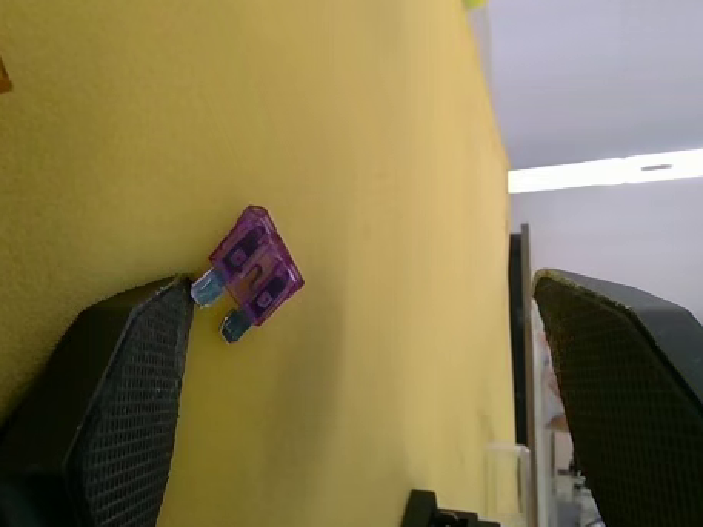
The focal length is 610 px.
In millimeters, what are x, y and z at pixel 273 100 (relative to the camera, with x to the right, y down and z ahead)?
(-16, -34, 123)

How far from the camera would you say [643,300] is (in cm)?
7.7

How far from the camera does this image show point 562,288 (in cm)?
9.5

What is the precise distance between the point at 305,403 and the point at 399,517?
0.269 feet

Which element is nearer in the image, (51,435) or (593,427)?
(51,435)

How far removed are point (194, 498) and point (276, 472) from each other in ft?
0.09

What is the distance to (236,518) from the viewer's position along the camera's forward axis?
3.90 inches

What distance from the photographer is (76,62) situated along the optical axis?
7.4 centimetres

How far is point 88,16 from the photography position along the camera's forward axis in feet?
0.25

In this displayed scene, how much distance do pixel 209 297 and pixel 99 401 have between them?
3.8cm

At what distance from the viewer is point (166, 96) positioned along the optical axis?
9.1 centimetres

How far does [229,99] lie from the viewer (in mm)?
108

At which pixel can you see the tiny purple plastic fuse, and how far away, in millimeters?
(257, 274), 105 millimeters

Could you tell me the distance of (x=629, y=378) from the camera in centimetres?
7.4

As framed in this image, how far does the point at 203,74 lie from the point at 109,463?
0.215 ft

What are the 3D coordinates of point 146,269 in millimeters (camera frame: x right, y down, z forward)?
(-30, 1, 86)

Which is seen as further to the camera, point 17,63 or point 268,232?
point 268,232
